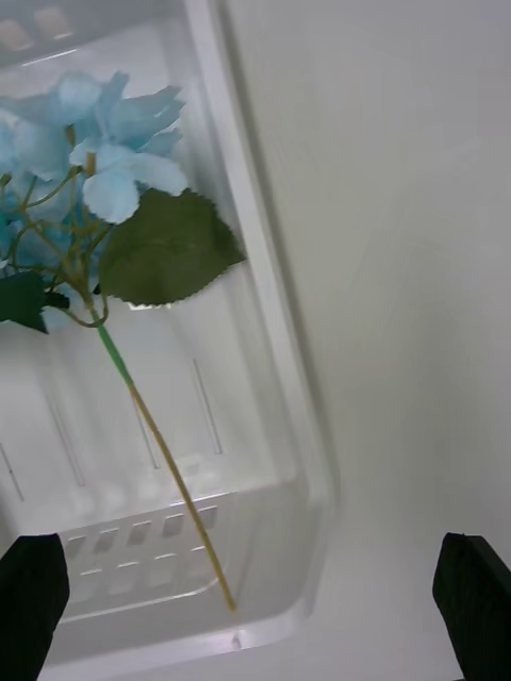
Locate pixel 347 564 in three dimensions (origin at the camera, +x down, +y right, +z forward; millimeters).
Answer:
(184, 77, 340)

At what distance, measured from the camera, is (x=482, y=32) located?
26.5 centimetres

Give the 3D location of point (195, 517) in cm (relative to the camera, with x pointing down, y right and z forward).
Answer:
(12.8, -4.2, 30.0)

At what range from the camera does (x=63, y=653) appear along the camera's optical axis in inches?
8.67

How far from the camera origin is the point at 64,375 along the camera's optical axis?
0.985 ft

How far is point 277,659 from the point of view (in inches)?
14.14

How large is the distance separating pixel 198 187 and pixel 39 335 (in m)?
0.152

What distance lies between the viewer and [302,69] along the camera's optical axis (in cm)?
27.0

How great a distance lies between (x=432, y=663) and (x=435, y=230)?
365 millimetres

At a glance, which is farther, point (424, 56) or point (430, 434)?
point (430, 434)

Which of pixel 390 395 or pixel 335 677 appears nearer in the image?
pixel 390 395

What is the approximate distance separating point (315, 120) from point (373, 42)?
6.0 centimetres

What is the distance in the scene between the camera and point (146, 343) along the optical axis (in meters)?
0.296

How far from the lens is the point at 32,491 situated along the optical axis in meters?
0.316

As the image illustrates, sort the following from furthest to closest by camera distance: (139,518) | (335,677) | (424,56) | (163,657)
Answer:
1. (335,677)
2. (139,518)
3. (424,56)
4. (163,657)

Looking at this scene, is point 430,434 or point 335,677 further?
point 335,677

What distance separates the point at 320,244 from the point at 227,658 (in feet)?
1.178

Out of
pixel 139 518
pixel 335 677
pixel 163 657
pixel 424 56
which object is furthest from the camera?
pixel 335 677

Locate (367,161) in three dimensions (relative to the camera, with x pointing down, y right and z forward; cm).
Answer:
(-12.2, 7.7, 28.1)

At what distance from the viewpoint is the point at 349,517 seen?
331 millimetres

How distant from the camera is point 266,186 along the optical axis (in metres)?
0.285

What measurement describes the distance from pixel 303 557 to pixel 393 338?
6.26 inches

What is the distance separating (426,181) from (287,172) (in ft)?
0.310
